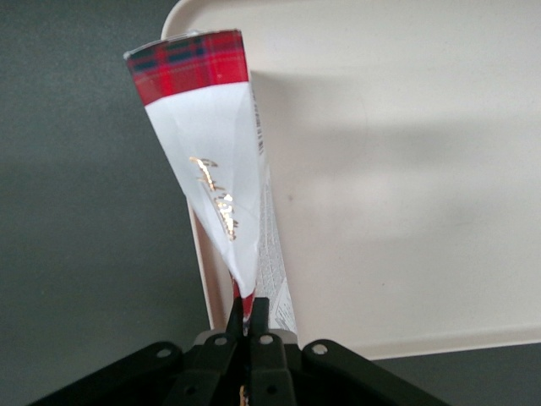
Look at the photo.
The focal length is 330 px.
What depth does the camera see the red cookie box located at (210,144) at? roughly 130 mm
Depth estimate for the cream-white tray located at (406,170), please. roughly 227 mm
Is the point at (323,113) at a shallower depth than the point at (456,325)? yes
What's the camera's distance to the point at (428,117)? roughly 217 mm
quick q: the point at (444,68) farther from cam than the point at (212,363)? yes
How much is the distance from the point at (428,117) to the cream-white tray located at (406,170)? roughly 37 mm
